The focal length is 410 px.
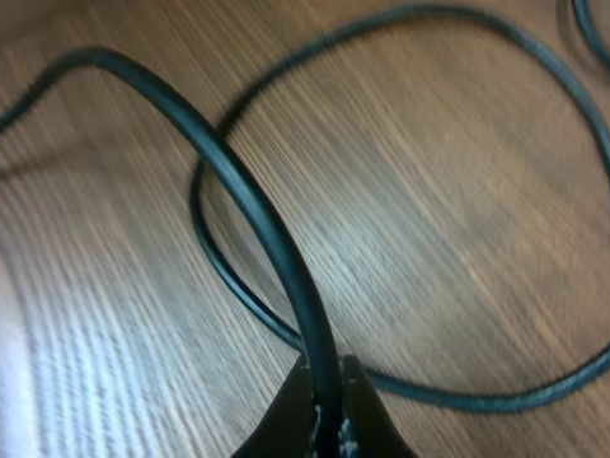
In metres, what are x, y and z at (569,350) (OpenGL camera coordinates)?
(0.097, -0.044, -0.143)

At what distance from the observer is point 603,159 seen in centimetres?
16.4

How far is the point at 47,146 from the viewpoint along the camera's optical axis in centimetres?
21.9

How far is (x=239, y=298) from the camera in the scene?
171 mm

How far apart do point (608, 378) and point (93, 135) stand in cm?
25.0

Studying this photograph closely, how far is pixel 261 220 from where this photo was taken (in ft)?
0.27

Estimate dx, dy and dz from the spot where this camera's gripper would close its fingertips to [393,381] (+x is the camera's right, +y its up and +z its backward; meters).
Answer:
(0.027, -0.022, -0.055)

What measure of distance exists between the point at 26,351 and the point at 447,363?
0.575 feet

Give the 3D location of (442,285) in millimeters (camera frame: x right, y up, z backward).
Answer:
(55, -22, -159)

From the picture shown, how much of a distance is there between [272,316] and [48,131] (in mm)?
158

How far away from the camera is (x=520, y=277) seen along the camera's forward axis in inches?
6.09

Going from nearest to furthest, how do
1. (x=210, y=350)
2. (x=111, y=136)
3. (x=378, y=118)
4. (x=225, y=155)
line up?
(x=225, y=155) → (x=210, y=350) → (x=378, y=118) → (x=111, y=136)

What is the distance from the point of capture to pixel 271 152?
194 mm

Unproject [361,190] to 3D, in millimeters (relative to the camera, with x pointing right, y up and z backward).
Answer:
(25, 17, -179)

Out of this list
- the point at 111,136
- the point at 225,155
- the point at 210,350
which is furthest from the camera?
the point at 111,136

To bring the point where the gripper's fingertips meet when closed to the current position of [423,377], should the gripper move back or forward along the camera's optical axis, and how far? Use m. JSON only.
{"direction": "forward", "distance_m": 0.055}

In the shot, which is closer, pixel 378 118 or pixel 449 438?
pixel 449 438

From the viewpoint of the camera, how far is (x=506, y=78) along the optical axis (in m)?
0.18

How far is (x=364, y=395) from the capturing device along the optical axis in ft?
0.23

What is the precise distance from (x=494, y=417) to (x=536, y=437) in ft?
0.05

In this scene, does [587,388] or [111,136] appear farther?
[111,136]

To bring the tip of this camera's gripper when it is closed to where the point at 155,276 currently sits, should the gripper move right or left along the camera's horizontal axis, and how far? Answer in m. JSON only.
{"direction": "left", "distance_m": 0.070}

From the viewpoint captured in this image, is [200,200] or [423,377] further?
[200,200]

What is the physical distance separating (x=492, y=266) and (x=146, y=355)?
5.67 inches

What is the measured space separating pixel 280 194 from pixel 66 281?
0.10 metres

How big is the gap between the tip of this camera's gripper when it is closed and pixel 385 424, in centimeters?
3.4

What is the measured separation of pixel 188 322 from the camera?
0.569 feet
